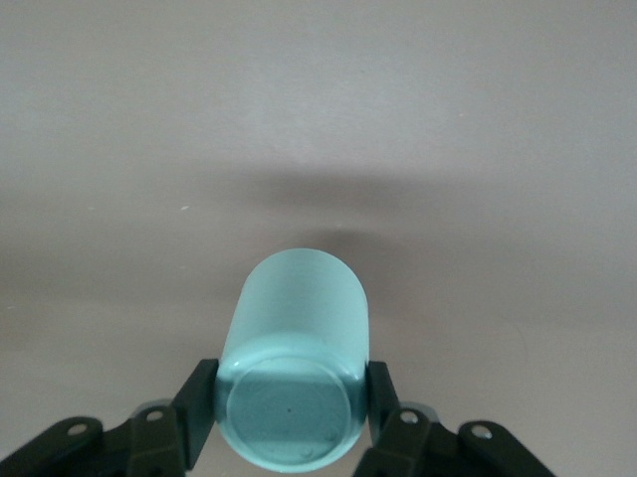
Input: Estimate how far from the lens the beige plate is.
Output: no beige plate in view
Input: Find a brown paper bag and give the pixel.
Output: not in this picture
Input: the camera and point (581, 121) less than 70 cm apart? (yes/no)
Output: yes
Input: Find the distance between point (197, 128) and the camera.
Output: 33 cm
